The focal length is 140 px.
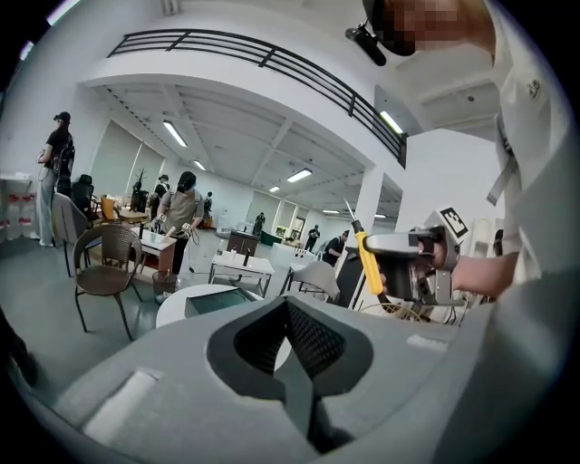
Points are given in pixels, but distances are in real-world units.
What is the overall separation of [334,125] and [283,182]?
343.7 centimetres

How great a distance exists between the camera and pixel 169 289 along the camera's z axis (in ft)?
3.43

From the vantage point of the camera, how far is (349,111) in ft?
5.68

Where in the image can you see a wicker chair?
(105, 267)

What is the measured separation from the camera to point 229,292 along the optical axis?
0.51m

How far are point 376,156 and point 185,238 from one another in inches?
124.54

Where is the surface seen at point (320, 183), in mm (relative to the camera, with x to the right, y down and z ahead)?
(1111, -1484, 4198)

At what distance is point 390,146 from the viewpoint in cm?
218.0

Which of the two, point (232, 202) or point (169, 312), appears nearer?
point (169, 312)

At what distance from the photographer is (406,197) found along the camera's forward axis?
216.0 centimetres

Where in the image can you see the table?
(177,306)

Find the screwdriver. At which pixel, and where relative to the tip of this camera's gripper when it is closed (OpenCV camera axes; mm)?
[370,267], offset (113, 2, 64)

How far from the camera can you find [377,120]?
1.97 meters

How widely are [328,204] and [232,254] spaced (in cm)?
440.7

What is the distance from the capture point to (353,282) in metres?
1.27

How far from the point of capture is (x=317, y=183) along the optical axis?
14.219 feet

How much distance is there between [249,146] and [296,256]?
139.74 inches

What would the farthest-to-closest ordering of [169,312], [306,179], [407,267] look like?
[306,179]
[169,312]
[407,267]

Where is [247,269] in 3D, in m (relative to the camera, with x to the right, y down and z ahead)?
(-0.419, 0.444, 1.445)

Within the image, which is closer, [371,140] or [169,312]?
[169,312]
